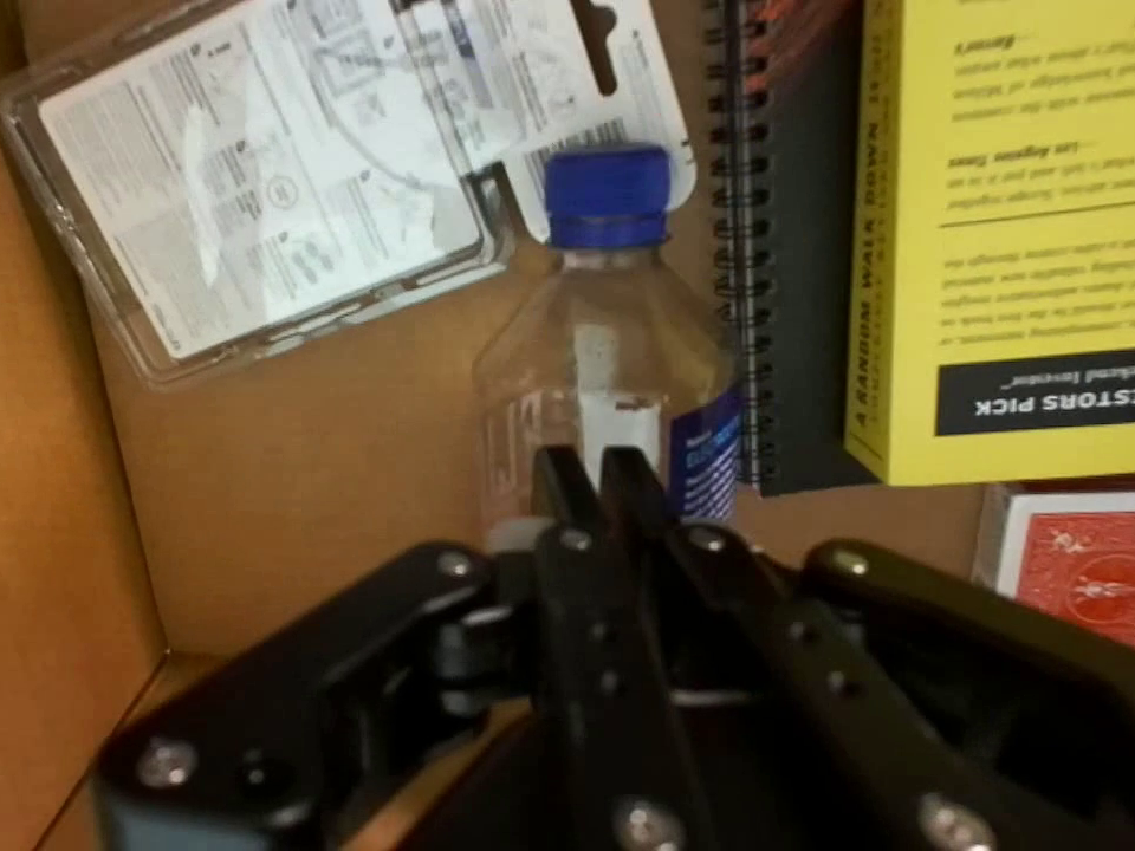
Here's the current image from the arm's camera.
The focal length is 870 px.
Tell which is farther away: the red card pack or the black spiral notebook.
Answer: red card pack
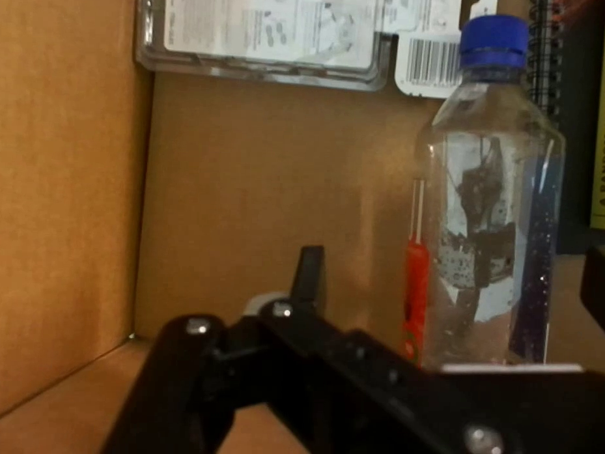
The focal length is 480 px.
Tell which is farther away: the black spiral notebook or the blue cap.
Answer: black spiral notebook
